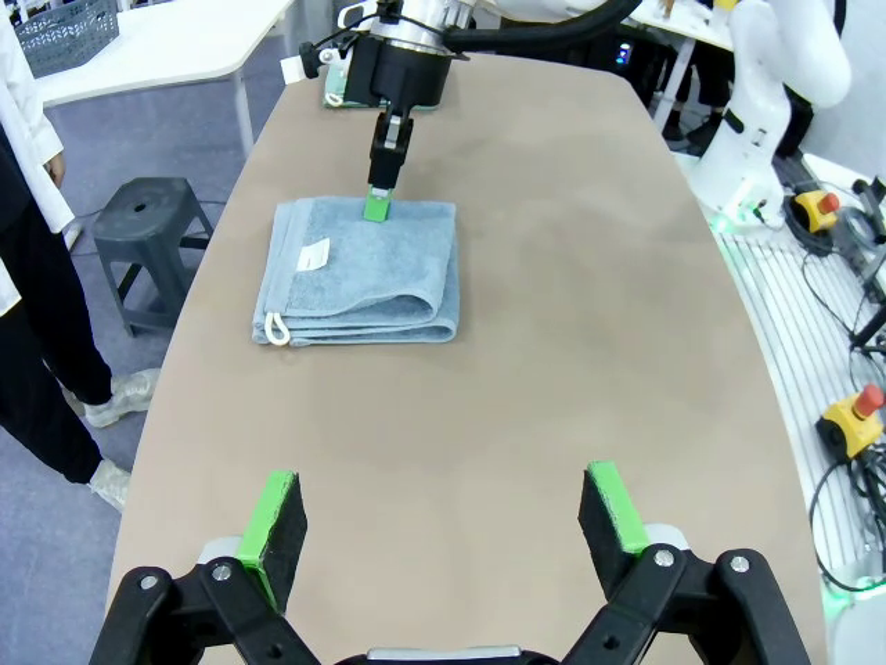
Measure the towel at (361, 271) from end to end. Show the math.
Actual size ≈ 18.7 cm
Opposite edges: (266, 271), (457, 271)
Size in pixels = 457 - 266 = 191 px
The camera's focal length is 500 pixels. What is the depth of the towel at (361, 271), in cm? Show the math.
Depth = focal length * actual size / size in pixels = 500 * 18.7 / 191 = 49.0 cm
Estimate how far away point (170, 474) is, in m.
0.352
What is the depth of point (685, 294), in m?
0.508
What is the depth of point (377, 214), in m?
0.484
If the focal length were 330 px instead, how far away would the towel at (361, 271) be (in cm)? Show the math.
Depth = focal length * actual size / size in pixels = 330 * 18.7 / 191 = 32.3 cm
